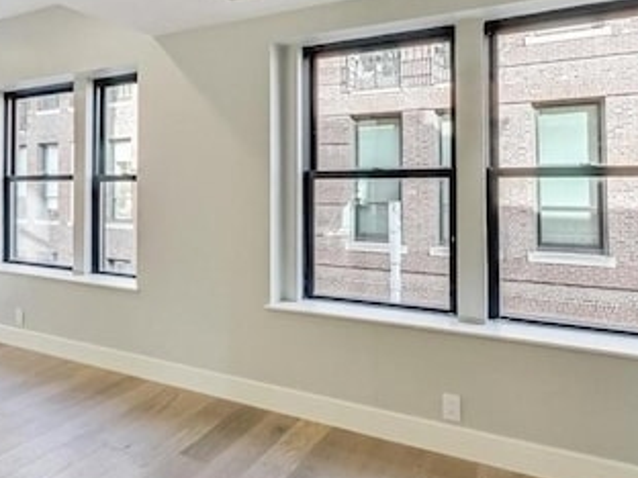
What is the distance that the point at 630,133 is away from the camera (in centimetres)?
245

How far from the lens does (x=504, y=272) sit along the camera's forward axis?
276cm

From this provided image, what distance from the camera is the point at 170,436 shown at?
2850mm

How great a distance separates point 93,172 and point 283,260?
1.86 metres

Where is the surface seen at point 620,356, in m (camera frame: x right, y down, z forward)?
(1.30, 0.50, 2.36)

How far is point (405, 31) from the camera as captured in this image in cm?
284

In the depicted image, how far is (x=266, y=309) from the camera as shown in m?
3.16

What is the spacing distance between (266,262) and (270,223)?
239mm

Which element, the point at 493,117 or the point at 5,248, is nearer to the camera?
the point at 493,117

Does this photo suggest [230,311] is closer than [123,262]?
Yes

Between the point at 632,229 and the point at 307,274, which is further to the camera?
the point at 307,274

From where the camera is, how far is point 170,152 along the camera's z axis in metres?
3.40

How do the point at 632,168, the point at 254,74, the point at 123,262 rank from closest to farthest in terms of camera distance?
the point at 632,168, the point at 254,74, the point at 123,262

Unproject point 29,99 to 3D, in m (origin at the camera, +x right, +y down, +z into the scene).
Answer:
(-2.60, -1.26, 4.38)

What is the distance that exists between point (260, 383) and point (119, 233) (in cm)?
171

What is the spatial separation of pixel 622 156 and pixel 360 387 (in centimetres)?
176

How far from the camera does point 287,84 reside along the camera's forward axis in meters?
3.11

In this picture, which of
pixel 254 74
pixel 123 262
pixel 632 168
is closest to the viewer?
pixel 632 168

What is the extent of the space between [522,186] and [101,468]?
250 centimetres

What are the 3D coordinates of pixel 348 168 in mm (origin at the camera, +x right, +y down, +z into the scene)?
(168, -441, 3107)

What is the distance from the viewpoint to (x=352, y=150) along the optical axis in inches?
122

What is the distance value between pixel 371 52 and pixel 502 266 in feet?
4.70

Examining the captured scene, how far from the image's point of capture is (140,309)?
3.62m
